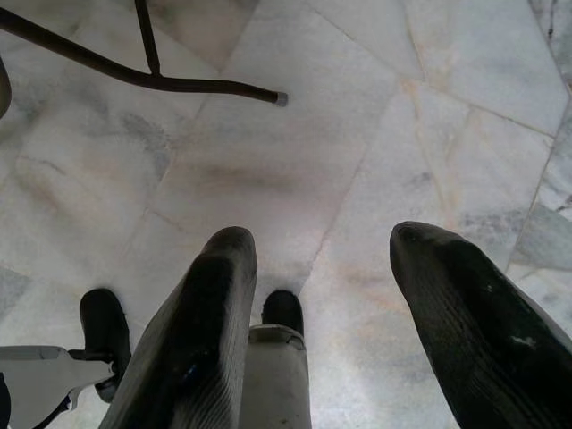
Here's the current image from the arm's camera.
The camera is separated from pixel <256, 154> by 0.68 metres.
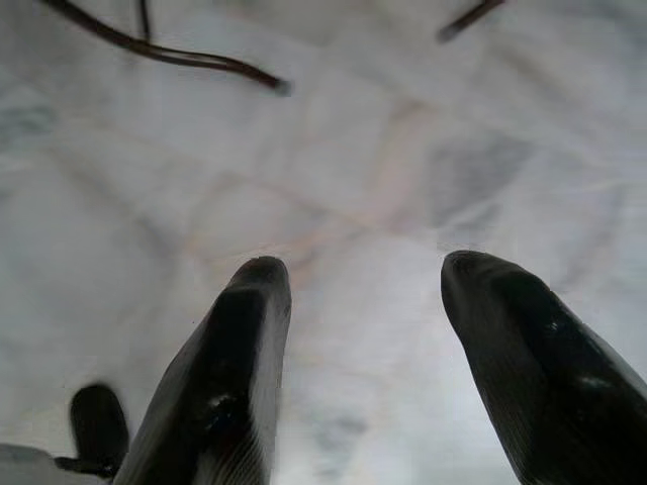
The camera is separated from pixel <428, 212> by 0.73 metres.
